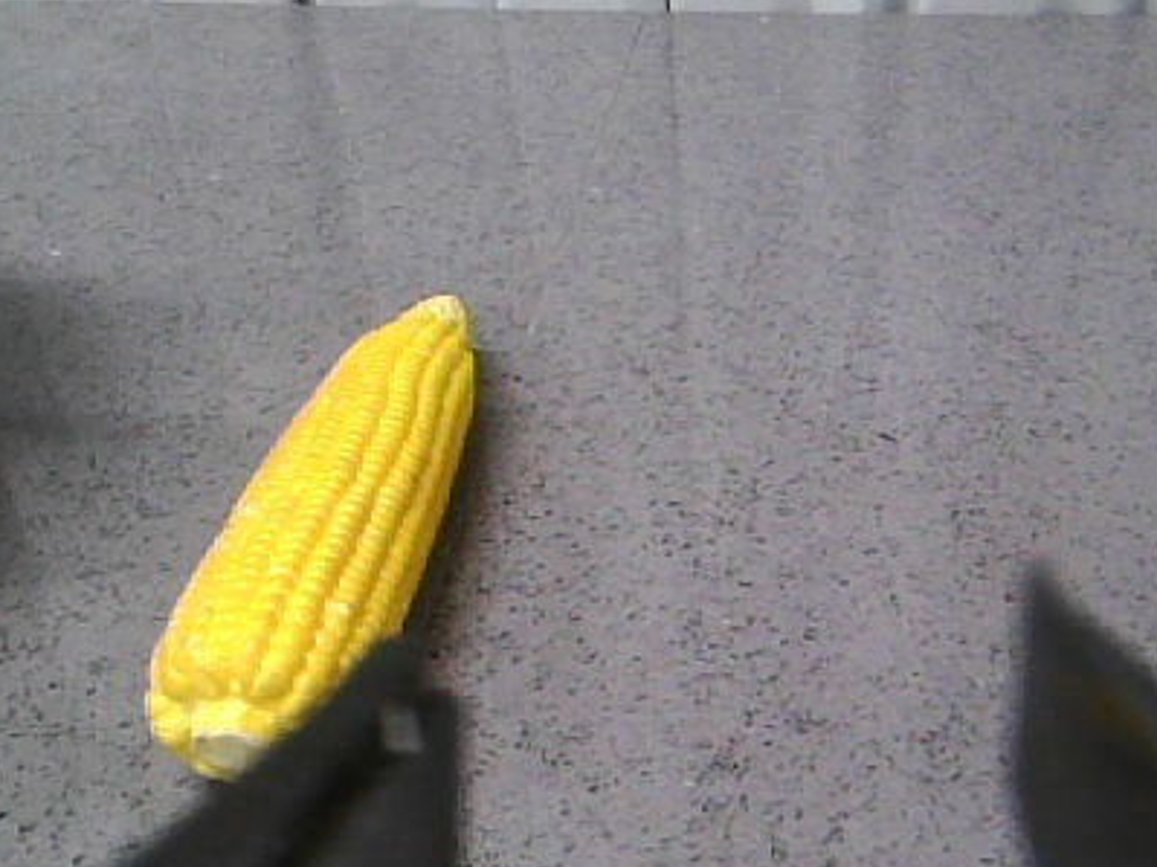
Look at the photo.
Q: How much jaw opening does the corn require?
A: ~4.9 cm
Q: What's the z-distance of the corn from the camera?
A: ~32.9 cm
